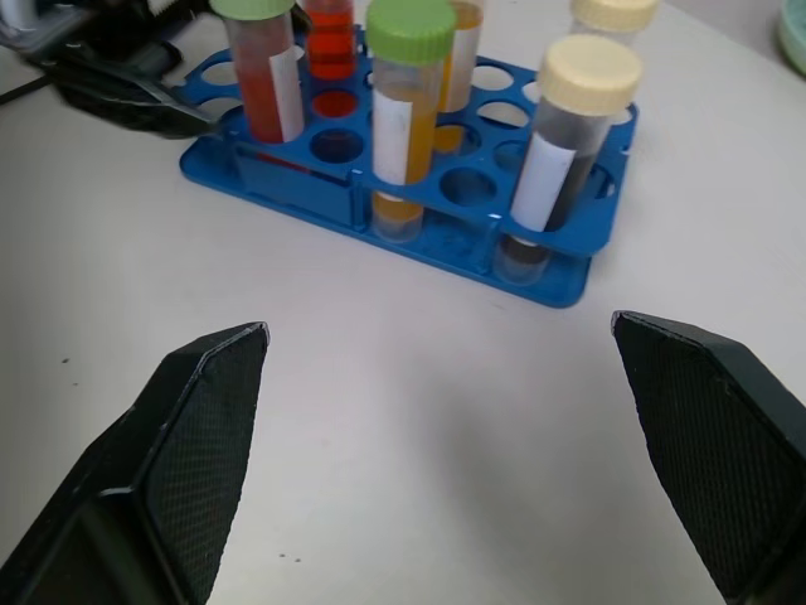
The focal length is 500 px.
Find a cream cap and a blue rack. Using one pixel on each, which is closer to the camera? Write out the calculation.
Cream cap: pixel (588, 72), depth ≈ 17.3 cm
Blue rack: pixel (466, 194), depth ≈ 25.2 cm
Comparison: 17.3 < 25.2
Closer to the camera: cream cap
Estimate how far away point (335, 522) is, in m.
0.193
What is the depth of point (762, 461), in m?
0.061
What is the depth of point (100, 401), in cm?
21.8
